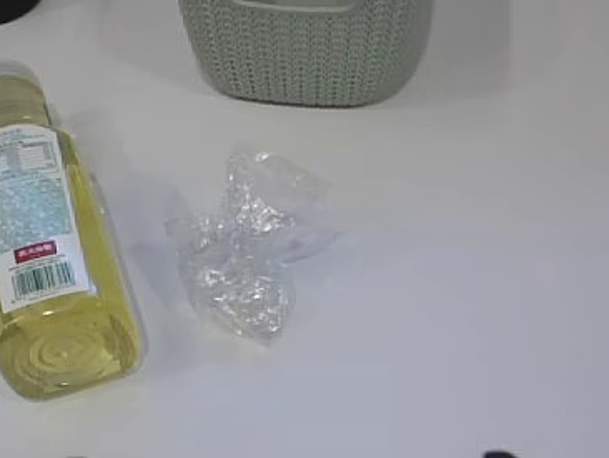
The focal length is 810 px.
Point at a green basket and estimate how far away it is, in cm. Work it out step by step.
Location: (303, 14)
Opposite edges: (183, 23), (430, 23)
Span in pixels = 430 - 183 = 247 px
Actual span ≈ 14.5 cm
Distance from the camera = focal length * actual span / span in pixels = 810 * 14.5 / 247 = 47.6 cm
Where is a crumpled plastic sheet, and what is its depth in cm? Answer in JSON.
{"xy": [245, 245], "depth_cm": 43.9}
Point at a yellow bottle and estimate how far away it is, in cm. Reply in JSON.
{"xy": [52, 245], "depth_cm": 36.2}
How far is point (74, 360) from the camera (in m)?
0.37
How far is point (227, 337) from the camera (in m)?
0.41
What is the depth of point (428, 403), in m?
0.38
